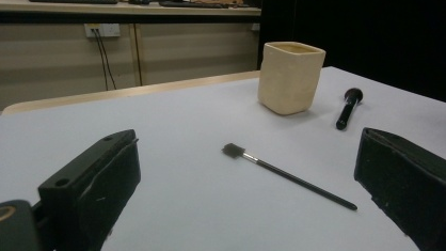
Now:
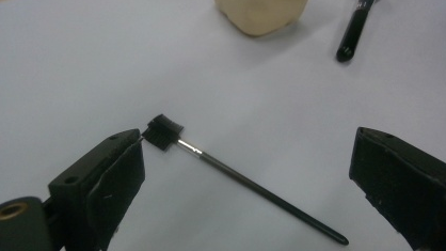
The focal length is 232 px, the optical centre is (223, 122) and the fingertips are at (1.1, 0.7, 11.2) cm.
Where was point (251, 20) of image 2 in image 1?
[281, 104]
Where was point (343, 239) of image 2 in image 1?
[353, 206]
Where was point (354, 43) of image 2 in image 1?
[346, 118]
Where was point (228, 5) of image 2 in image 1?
[267, 97]
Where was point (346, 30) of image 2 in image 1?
[340, 114]
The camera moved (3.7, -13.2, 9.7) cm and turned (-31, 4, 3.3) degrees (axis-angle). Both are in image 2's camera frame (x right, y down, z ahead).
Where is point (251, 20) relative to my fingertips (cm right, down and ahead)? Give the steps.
In image 1: (281, 104)
Lens distortion: small
With the camera's turn undone = (281, 104) rotated by (31, -4, -3.3) degrees = (269, -45)
Shift in y = -45 - 20 = -65 px
Pixels from centre = -45 - 122 = -167 px
Depth = (focal length × move down - pixels from centre × move ahead) / shift = (232 × (-13.2) - (-167) × 9.7) / (-65) = (-3062.4 - (-1619.9)) / (-65) = -1442.5 / (-65) = 22.2 cm
Right of the camera = (x - centre x) × depth / focal length = (251 - 223) × 22.2 / 232 = 2.7 cm
Down from the camera = (y - centre y) × depth / focal length = (20 - 122) × 22.2 / 232 = -9.8 cm
Offset = (right, down, depth) - fingertips = (2.7, -9.8, 22.2) - (1.1, 0.7, 11.2) = (1.6, -10.5, 11.0) cm
If I closed now, would that point be between the fingertips? no
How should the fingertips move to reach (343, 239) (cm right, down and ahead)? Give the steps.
In image 1: (353, 206)
Lens distortion: small
With the camera's turn undone = (353, 206) rotated by (31, -4, -3.3) degrees = (329, 69)
Shift in y = 69 - 239 = -170 px
Pixels from centre = 69 - 122 = -53 px
Depth = (focal length × move down - pixels from centre × move ahead) / shift = (232 × (-13.2) - (-53) × 9.7) / (-170) = (-3062.4 - (-514.1)) / (-170) = -2548.3 / (-170) = 15.0 cm
Right of the camera = (x - centre x) × depth / focal length = (343 - 223) × 15.0 / 232 = 7.8 cm
Down from the camera = (y - centre y) × depth / focal length = (239 - 122) × 15.0 / 232 = 7.6 cm
Offset = (right, down, depth) - fingertips = (7.8, 7.6, 15.0) - (1.1, 0.7, 11.2) = (6.7, 6.9, 3.8) cm
If I closed now, would that point be between the fingertips? no
